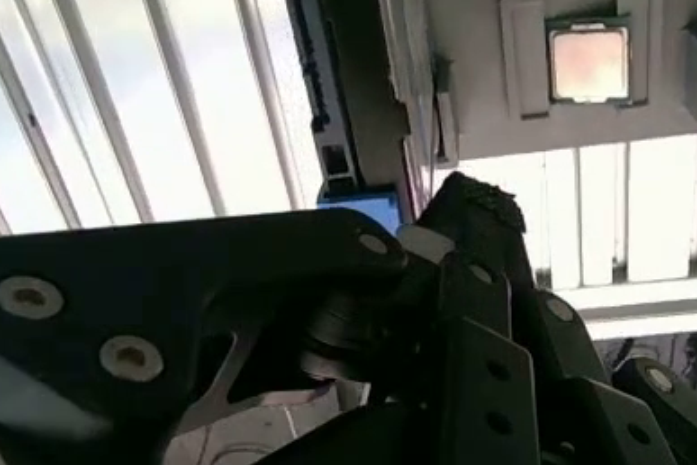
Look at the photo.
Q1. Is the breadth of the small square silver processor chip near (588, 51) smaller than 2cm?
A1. no

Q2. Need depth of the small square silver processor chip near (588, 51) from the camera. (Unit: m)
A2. 0.299

